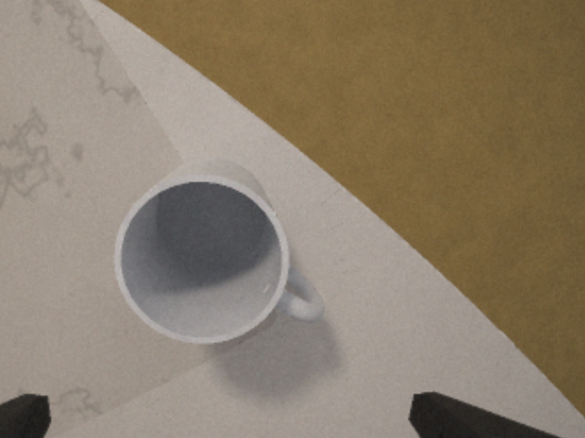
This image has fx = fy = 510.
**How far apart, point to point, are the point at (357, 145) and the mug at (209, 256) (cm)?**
I get 97 centimetres.

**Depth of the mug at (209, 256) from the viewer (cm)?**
Depth: 33 centimetres.

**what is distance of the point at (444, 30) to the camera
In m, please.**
Around 1.22 metres.

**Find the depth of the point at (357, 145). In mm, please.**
It's 1249 millimetres away.

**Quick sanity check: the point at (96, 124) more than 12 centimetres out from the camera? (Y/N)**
Y

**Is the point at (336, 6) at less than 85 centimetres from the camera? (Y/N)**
N

